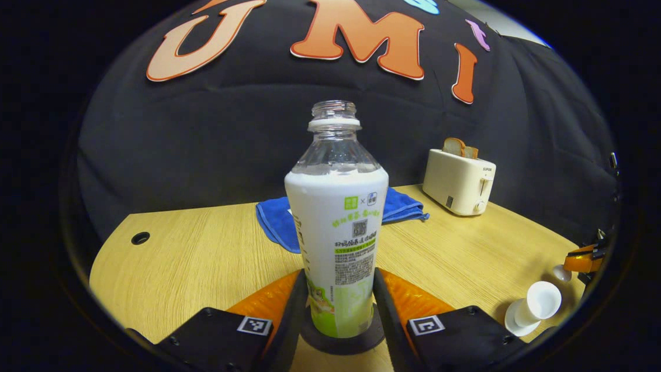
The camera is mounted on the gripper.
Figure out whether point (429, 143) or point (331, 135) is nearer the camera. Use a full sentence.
Depth-wise, of point (331, 135) and point (429, 143), the nearer is point (331, 135).
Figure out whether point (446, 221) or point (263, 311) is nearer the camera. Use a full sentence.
Depth-wise, of point (263, 311) and point (446, 221), the nearer is point (263, 311).
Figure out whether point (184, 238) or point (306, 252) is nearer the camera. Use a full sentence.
Depth-wise, of point (306, 252) and point (184, 238), the nearer is point (306, 252).
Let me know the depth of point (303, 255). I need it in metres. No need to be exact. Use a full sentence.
Seen from the camera, point (303, 255) lies at a depth of 0.11 metres.
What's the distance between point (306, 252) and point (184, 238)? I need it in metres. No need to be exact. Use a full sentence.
A string stretched from point (306, 252) to point (184, 238) would measure 0.34 metres.
